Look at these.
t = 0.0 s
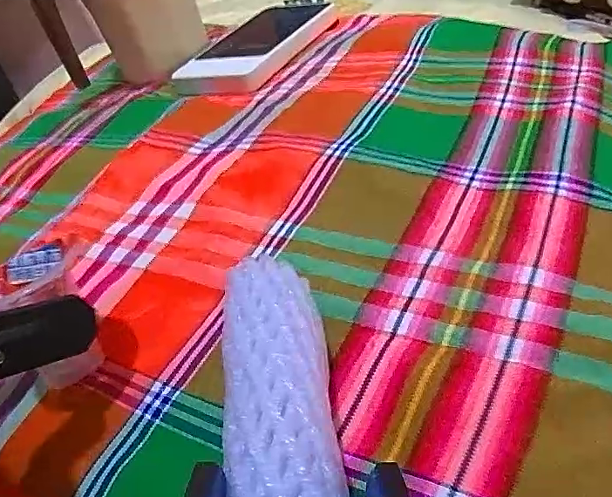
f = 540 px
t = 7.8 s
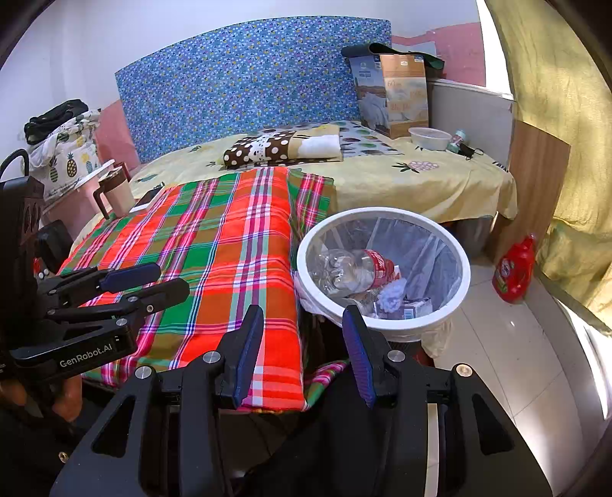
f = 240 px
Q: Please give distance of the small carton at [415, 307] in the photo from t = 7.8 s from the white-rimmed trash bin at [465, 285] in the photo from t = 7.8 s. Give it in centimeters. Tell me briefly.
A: roughly 7 cm
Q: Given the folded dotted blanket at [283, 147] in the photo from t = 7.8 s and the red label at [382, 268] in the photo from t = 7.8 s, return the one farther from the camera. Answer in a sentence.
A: That would be the folded dotted blanket.
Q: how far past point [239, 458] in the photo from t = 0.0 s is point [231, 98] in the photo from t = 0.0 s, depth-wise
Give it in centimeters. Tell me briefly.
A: 22 cm farther.
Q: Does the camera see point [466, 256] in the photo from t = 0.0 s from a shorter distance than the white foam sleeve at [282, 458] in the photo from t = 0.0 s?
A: No.
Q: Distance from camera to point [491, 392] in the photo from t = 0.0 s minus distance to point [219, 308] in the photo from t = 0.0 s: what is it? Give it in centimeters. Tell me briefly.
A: About -5 cm.
